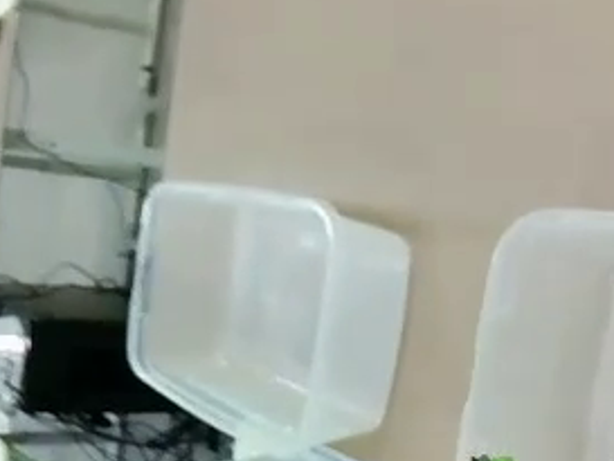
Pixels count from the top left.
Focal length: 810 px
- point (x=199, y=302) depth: 94.8 cm
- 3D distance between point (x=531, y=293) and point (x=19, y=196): 319.3 cm
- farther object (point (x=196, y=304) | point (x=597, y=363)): Point (x=196, y=304)
